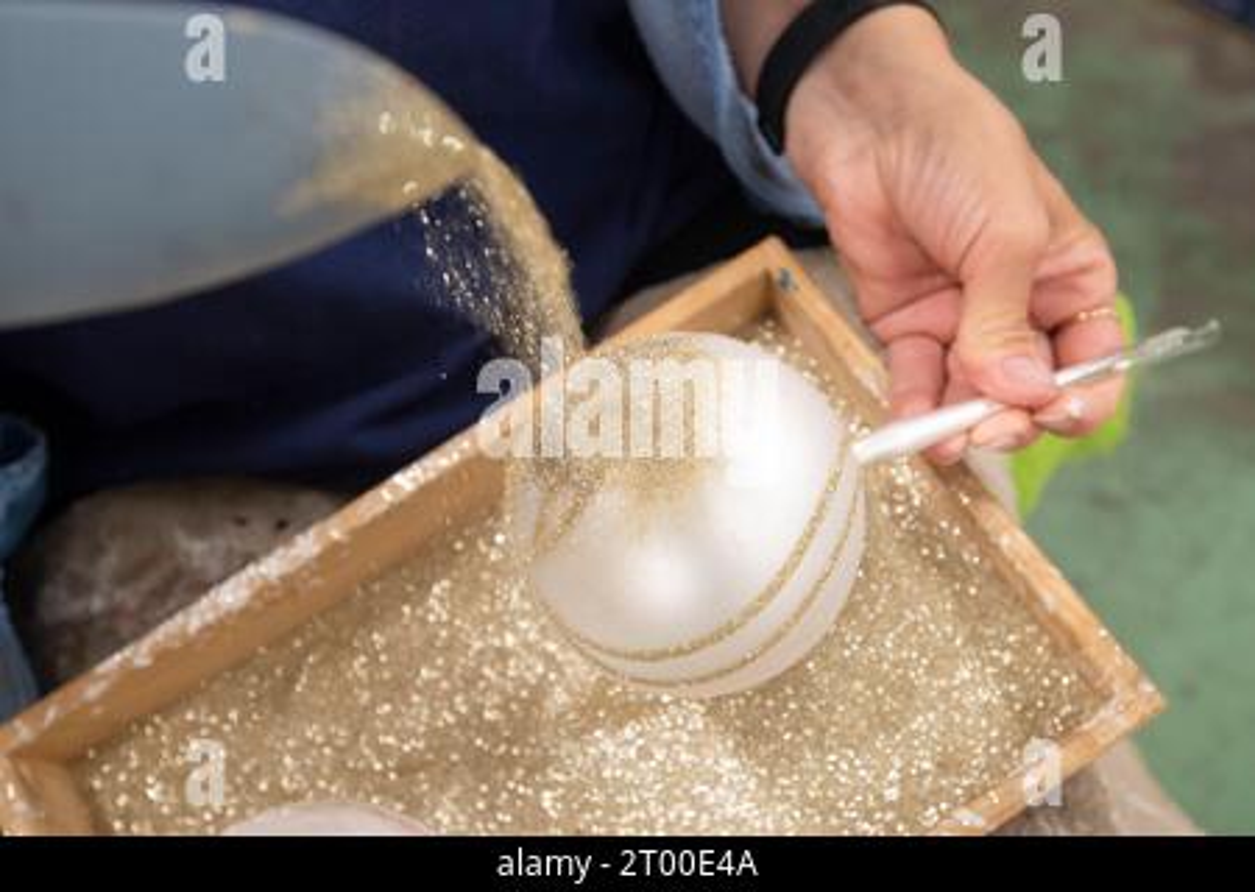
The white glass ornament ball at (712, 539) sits 57.9 cm from the camera.
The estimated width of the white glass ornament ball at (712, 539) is 9.0 cm.
